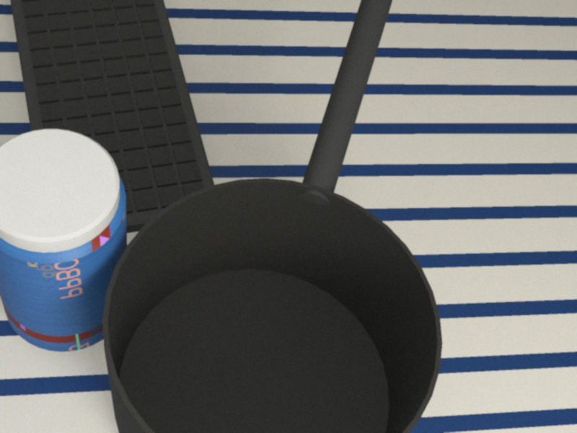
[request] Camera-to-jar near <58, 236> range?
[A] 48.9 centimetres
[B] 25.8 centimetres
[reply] [A]
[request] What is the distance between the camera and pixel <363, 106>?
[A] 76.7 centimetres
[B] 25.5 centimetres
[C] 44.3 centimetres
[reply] [A]
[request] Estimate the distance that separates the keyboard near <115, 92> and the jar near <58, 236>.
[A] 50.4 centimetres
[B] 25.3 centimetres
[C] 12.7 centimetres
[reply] [B]
